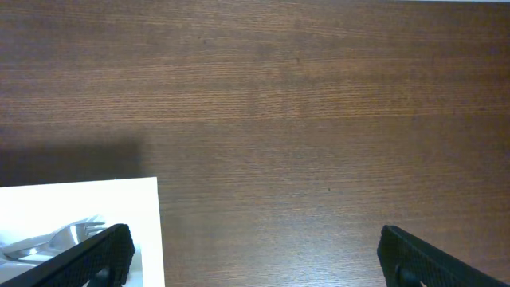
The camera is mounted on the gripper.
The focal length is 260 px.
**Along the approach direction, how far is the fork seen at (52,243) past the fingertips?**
Around 5.0 in forward.

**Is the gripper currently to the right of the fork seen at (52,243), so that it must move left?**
Yes

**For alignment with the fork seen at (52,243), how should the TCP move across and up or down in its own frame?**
You'd move 8.3 in left and 5.3 in down.

